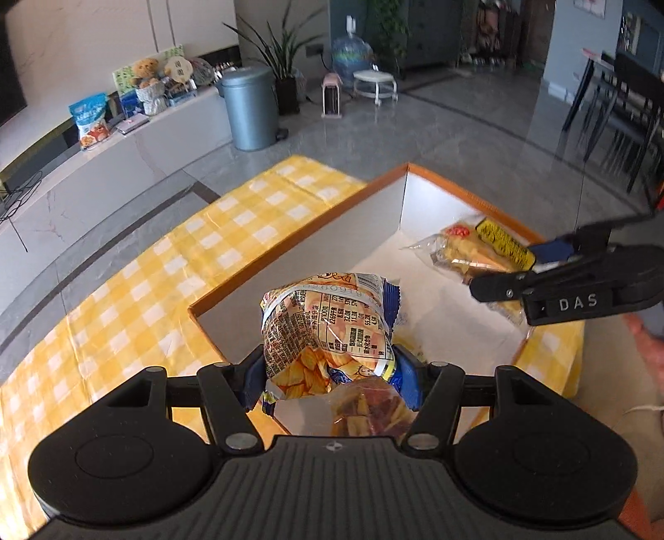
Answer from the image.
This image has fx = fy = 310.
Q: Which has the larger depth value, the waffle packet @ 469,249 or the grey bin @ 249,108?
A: grey bin
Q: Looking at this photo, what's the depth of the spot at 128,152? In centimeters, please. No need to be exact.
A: 104
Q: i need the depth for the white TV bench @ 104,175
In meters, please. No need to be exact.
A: 1.00
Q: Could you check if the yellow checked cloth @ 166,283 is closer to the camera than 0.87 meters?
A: Yes
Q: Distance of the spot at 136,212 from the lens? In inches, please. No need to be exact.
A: 44
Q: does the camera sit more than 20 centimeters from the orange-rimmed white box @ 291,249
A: Yes
